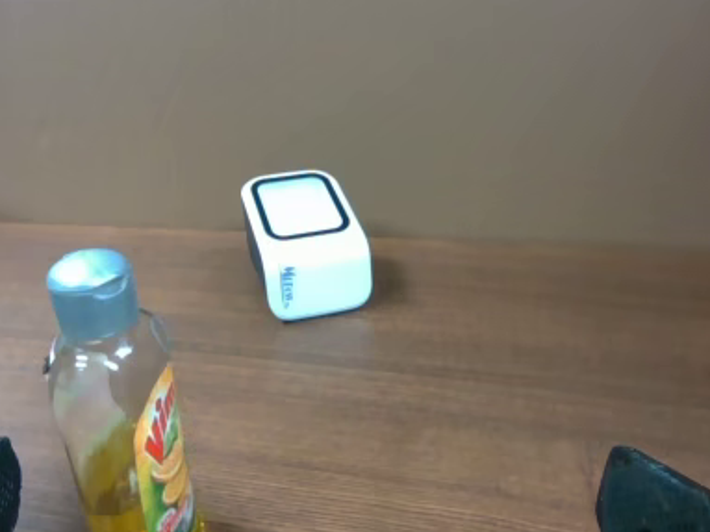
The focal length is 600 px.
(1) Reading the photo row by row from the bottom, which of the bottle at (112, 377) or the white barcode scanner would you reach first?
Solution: The bottle
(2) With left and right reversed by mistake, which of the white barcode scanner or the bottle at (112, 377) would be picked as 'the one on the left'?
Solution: The white barcode scanner
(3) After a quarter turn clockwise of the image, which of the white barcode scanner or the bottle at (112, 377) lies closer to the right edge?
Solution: The white barcode scanner
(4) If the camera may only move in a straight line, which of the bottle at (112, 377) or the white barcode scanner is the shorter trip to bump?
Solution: The bottle
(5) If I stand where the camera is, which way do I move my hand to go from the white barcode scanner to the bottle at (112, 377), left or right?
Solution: Left
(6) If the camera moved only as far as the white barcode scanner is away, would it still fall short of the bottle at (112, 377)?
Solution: No
